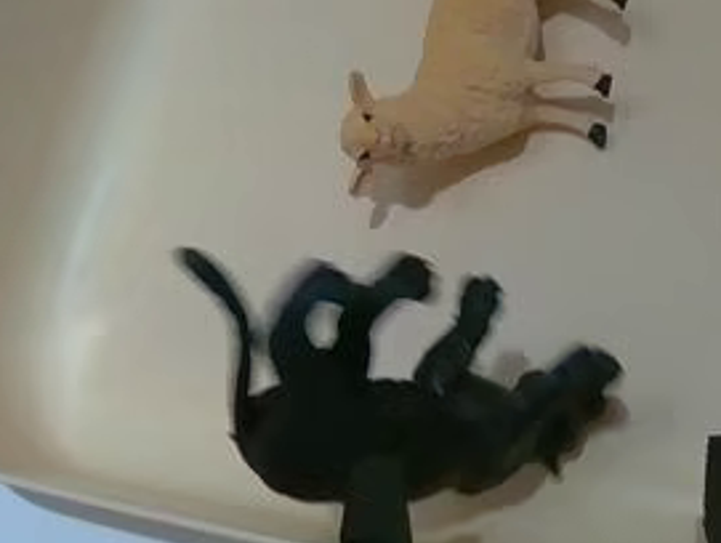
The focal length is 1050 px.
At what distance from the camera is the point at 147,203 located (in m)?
0.31

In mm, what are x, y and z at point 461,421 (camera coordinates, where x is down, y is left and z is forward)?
(30, -20, 208)

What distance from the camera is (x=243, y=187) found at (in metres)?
0.30

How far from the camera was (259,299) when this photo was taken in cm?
28.4

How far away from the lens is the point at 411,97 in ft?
0.86

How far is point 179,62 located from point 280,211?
2.56 inches

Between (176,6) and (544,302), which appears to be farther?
(176,6)

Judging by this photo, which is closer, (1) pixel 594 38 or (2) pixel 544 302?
(2) pixel 544 302

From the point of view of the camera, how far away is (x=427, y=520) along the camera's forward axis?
242 millimetres

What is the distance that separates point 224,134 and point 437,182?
2.72 inches

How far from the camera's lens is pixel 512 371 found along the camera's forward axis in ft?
0.82

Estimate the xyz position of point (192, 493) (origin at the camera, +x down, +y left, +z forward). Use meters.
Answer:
(0.054, 0.040, 0.265)

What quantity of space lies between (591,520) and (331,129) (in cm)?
13.3

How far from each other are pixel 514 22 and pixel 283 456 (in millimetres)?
129

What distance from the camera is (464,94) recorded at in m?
0.26

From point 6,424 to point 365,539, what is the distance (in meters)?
0.14

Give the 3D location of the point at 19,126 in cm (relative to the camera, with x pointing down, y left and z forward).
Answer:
(-3.9, 9.0, 29.6)

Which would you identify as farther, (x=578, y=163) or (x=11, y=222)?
(x=11, y=222)

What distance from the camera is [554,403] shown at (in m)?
0.22

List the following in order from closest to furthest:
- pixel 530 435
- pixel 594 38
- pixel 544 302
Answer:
1. pixel 530 435
2. pixel 544 302
3. pixel 594 38

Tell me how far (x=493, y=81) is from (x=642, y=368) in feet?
0.26

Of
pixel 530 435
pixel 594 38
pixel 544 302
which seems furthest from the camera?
pixel 594 38

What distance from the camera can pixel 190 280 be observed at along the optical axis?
0.967ft
